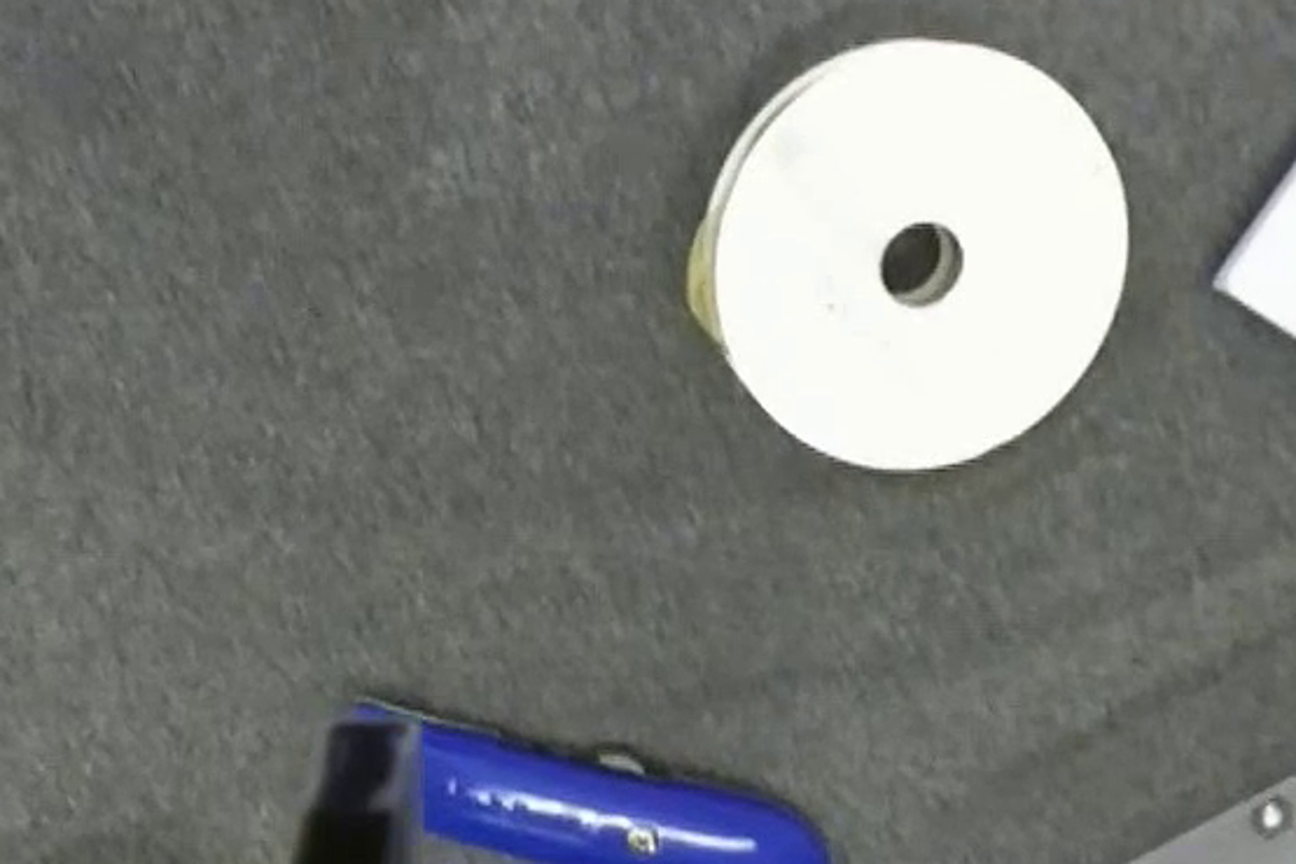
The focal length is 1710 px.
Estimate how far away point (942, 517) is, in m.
0.462
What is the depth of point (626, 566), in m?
0.460
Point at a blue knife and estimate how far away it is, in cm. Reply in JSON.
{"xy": [587, 816], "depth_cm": 46.6}
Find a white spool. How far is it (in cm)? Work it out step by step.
Position in the image: (909, 255)
Endpoints: (761, 406), (1071, 95)
Size in the image = sqrt((1071 - 761)**2 + (406 - 95)**2) = 439 px
Actual size ~ 10.2 cm
Depth = focal length * actual size / size in the image = 1710 * 10.2 / 439 = 39.7 cm
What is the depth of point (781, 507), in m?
0.458
